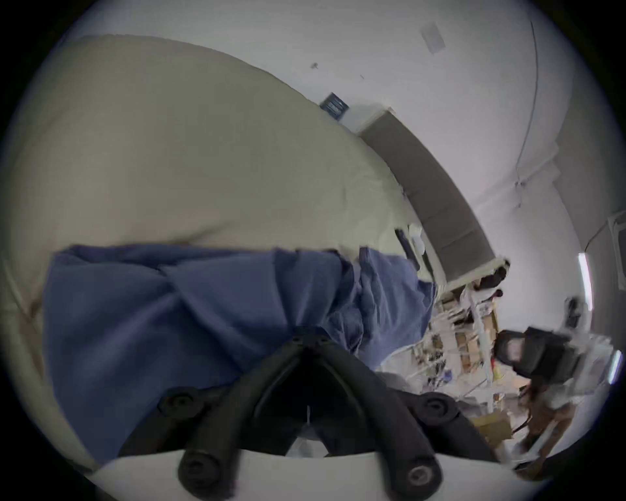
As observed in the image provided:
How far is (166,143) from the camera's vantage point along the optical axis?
0.124m

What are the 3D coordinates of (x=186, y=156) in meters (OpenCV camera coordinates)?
(-0.125, -0.093, 0.138)

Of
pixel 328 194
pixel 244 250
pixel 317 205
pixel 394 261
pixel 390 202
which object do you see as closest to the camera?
pixel 244 250

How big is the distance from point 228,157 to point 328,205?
16.5 cm

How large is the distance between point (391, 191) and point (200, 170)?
733 millimetres

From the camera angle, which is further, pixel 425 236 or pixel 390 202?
pixel 425 236

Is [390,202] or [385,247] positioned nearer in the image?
[385,247]

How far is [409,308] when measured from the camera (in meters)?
0.190

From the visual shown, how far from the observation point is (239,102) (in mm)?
255

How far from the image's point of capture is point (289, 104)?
0.448 m

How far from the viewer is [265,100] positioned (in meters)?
0.345

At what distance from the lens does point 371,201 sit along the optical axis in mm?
475

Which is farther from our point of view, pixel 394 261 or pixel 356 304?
pixel 394 261

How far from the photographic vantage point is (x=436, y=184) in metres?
0.775

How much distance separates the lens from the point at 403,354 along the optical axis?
3.759 feet

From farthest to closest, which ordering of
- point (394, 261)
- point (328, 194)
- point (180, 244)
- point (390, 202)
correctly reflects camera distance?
1. point (390, 202)
2. point (328, 194)
3. point (394, 261)
4. point (180, 244)

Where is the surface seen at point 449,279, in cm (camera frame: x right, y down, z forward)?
(63.5, 13.2, 70.6)

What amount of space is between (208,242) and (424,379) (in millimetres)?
1904

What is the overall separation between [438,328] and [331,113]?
8.248ft

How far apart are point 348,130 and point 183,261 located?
3.568 ft

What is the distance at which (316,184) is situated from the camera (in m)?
0.293

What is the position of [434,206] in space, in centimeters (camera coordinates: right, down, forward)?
(60.2, -22.4, 77.7)

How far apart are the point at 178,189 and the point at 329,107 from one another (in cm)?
123.2
